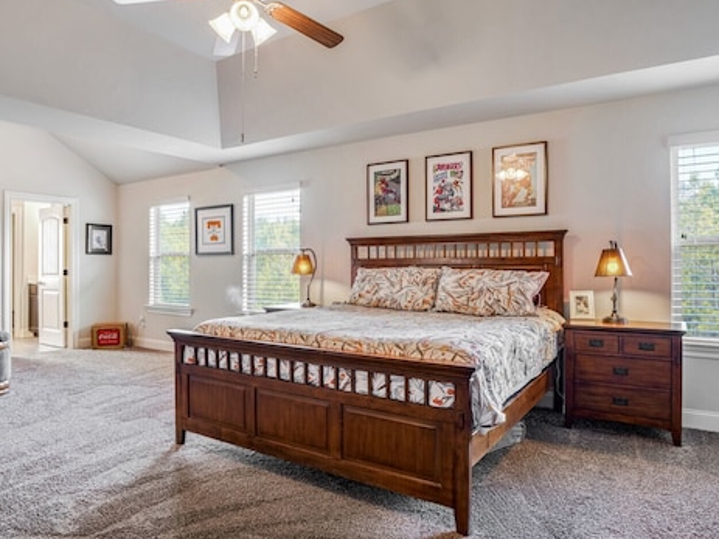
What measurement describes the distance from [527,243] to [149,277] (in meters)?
5.71

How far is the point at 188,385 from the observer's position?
330cm

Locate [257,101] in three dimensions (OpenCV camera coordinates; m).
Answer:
(-1.03, -1.69, 4.90)

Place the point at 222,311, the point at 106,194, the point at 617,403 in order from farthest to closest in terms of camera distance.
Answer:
the point at 106,194 > the point at 222,311 > the point at 617,403

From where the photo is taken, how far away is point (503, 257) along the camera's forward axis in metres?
4.33

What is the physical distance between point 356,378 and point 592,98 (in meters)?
2.98

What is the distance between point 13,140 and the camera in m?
6.68

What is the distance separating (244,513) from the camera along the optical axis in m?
2.44

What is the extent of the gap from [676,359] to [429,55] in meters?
2.84

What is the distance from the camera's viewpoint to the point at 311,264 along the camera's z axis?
537cm

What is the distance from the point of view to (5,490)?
2714 millimetres

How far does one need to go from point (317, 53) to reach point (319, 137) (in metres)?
0.91

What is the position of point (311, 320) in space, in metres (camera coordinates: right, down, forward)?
(-0.34, 0.36, 3.42)

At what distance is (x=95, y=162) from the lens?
24.6 ft

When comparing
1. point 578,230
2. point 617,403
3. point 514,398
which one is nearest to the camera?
point 514,398

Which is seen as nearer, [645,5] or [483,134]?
[645,5]

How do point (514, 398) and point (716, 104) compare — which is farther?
point (716, 104)

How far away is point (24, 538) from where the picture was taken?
7.30 ft

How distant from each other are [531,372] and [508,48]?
2300 millimetres

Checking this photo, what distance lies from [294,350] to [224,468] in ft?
3.01

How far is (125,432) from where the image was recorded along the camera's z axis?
143 inches

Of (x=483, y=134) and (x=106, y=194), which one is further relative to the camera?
(x=106, y=194)

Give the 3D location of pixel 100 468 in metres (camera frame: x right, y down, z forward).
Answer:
(-1.59, 1.22, 3.00)
